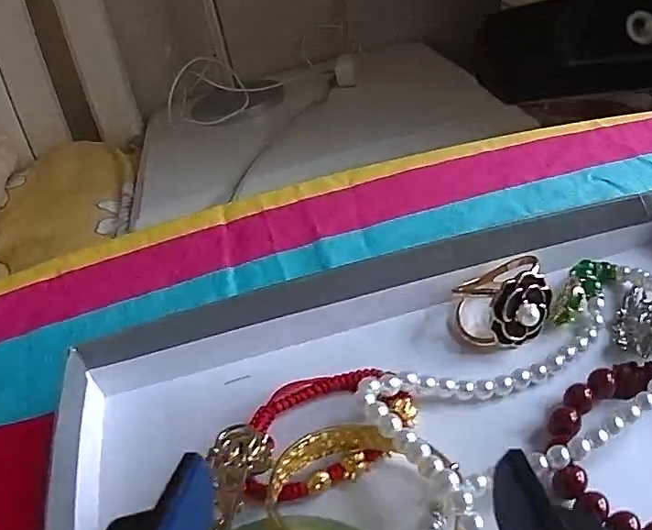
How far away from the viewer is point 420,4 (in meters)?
0.950

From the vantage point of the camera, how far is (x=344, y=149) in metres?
0.680

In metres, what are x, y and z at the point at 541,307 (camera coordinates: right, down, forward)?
(0.083, 0.015, 0.205)

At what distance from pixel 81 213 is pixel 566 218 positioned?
0.651 m

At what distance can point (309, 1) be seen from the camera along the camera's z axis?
906 millimetres

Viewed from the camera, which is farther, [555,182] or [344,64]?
[344,64]

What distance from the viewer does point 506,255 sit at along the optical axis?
23.1 cm

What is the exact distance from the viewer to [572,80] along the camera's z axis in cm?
9.2

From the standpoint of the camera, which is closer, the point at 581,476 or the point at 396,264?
the point at 581,476

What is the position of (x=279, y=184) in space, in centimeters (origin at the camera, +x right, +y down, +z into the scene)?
(-5.2, -9.1, 63.5)

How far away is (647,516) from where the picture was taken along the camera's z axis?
14.4 centimetres

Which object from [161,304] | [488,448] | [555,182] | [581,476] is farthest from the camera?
[555,182]

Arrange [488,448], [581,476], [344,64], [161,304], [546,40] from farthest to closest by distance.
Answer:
1. [344,64]
2. [161,304]
3. [488,448]
4. [581,476]
5. [546,40]

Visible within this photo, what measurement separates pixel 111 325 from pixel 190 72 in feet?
2.262

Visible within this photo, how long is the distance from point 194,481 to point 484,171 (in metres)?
0.266

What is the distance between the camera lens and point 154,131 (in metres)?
0.864

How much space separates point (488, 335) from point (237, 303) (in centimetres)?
10.0

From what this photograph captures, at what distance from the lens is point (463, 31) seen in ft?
3.265

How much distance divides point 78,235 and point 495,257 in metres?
0.591

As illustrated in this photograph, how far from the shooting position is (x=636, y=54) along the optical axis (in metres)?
0.077

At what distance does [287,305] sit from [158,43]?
817 millimetres

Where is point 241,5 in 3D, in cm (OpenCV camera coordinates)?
(-14.6, -44.3, 88.6)
